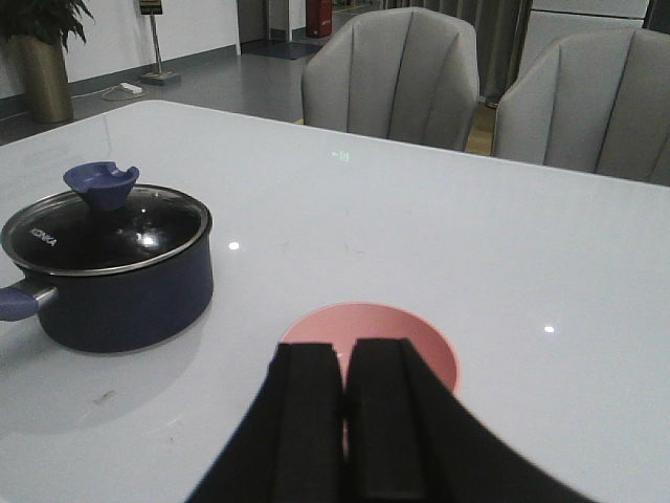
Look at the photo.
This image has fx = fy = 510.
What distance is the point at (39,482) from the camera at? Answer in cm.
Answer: 34.9 cm
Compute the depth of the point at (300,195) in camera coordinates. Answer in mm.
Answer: 744 mm
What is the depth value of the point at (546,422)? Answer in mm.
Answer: 401 mm
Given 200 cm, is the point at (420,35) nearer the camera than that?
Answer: Yes
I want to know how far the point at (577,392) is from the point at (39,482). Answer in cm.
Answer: 40.9 cm
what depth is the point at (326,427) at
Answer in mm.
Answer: 82 mm
